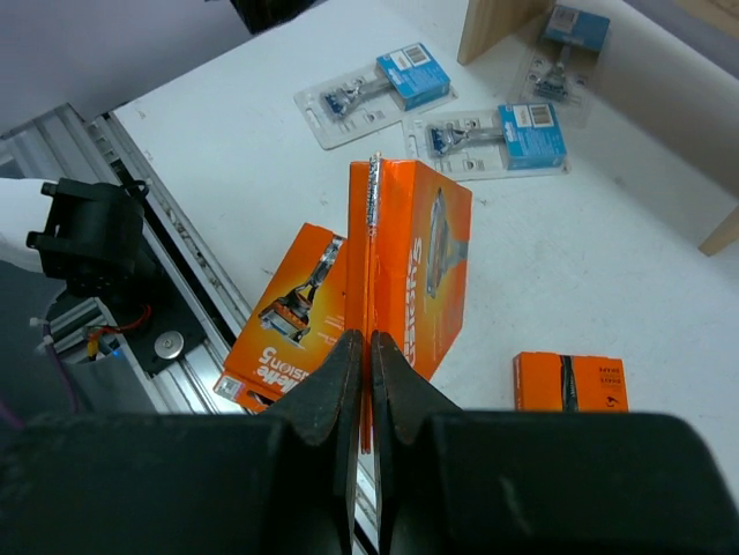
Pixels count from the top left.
### Is point (x=692, y=234) set back farther from the camera than point (x=682, y=43)?
no

### Depth of point (x=98, y=29) from the viewer?
55.0 centimeters

### Does point (x=475, y=184) fall at a range of less than 38 centimeters from the camera?
no

### Quick one: depth of point (x=198, y=205)?
53.7 centimeters

### Could you work out the distance between point (x=198, y=205) and point (x=98, y=29)?
25.3 centimeters

### What is the depth value of point (x=238, y=276)?
50.0 centimeters

### What's the depth to point (x=169, y=170)?
55.6 centimeters

